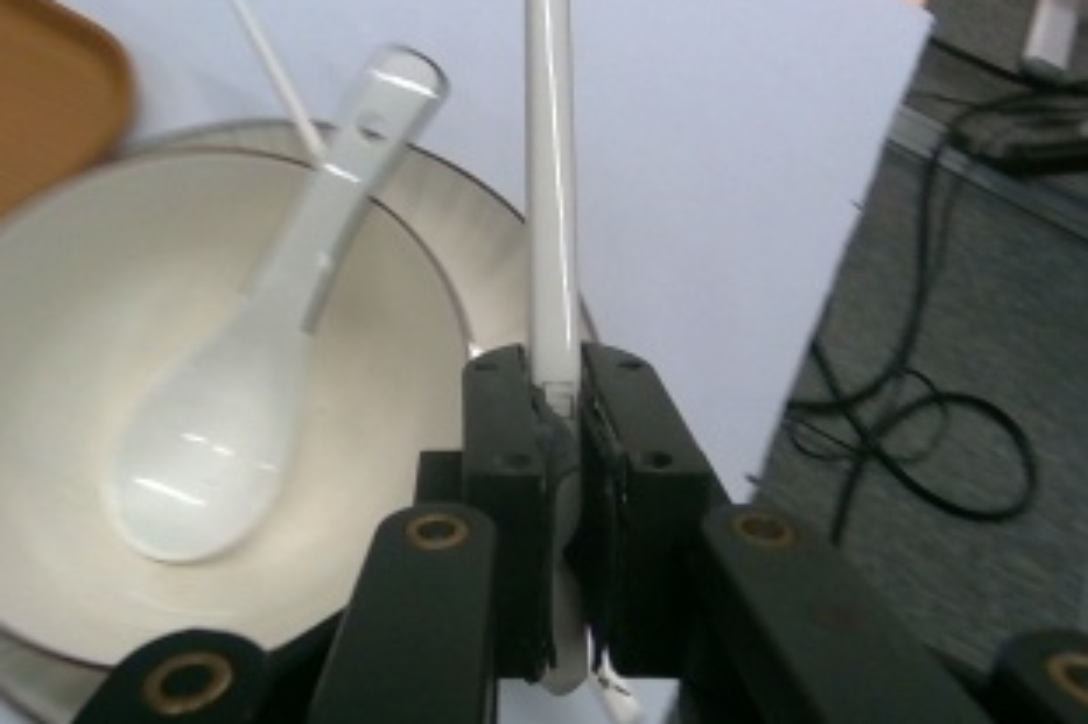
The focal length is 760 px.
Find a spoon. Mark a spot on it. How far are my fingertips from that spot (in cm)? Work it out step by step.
Where the fingertips would meet: at (548, 410), depth ≈ 11.2 cm
Spoon: at (208, 435), depth ≈ 19.3 cm
Ahead = object depth − fingertip depth = 19.3 − 11.2 = 8.1 cm
Right of the fingertips ≈ -8.0 cm
Down from the fingertips ≈ 1.1 cm
Distance = √(ahead² + right² + down²) = √(8.1² + (-8.0)² + 1.1²) = 11.4 cm
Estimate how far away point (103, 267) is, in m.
0.186
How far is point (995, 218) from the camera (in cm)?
119.2
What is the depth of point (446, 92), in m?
0.289
